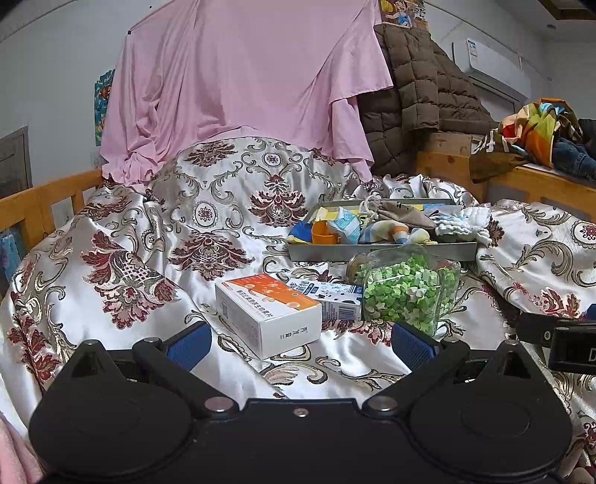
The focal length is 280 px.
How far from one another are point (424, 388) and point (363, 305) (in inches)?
10.92

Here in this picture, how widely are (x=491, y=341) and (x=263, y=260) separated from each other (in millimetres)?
392

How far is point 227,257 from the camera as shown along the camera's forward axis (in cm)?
47.7

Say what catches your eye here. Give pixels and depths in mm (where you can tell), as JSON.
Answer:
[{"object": "grey metal tray", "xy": [330, 252], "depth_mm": 485}, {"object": "white-orange box", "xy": [268, 311], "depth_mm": 268}, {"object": "brown drawstring pouch", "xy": [404, 217], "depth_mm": 469}, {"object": "pink sheet", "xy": [238, 86], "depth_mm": 986}, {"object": "small blue-white carton", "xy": [328, 296]}]

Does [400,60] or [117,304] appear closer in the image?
[117,304]

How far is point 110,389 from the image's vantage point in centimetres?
5.5

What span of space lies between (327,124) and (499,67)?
140.4cm

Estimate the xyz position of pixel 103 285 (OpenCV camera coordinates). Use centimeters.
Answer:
(-22.0, 3.2, 25.3)

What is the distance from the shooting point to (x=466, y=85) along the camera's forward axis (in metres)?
0.812

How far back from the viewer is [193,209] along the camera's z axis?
2.037 feet

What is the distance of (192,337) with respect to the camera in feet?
0.391

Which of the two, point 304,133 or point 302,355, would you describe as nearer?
point 302,355

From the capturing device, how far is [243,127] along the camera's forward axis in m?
0.893

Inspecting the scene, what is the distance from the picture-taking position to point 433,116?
2.337ft

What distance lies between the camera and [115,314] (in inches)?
9.50

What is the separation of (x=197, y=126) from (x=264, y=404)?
47.35 inches

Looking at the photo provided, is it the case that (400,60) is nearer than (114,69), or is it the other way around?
(400,60)

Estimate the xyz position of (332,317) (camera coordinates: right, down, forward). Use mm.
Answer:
(38, 74, 336)
